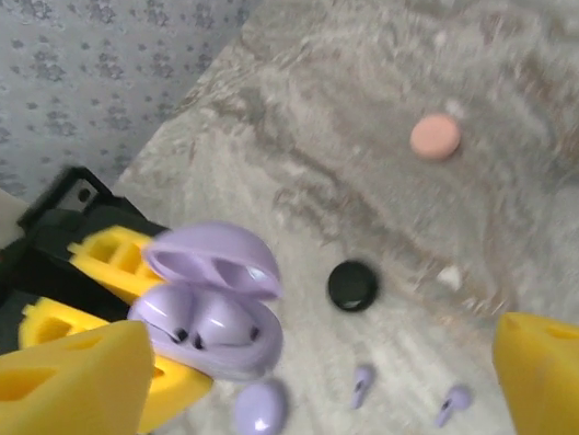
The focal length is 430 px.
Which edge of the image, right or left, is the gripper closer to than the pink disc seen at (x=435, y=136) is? left
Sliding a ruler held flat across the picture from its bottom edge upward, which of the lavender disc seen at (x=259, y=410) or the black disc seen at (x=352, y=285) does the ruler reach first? the lavender disc
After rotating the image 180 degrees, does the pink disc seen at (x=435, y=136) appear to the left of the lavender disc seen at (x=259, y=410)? yes
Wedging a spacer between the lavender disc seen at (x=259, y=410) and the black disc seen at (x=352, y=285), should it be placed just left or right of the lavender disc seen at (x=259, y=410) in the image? right
